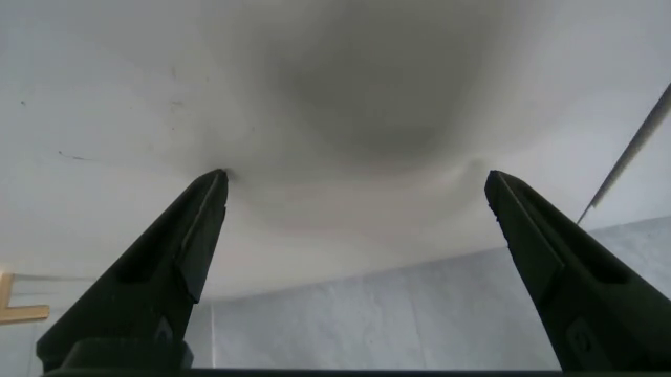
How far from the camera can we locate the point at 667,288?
0.449 meters

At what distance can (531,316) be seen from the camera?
0.529m

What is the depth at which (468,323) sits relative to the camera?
58.1cm

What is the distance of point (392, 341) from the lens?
65.0 centimetres

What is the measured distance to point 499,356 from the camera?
547 mm

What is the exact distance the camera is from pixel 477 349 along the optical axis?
1.860ft

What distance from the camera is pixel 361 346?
68.4 centimetres

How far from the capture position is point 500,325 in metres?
0.552
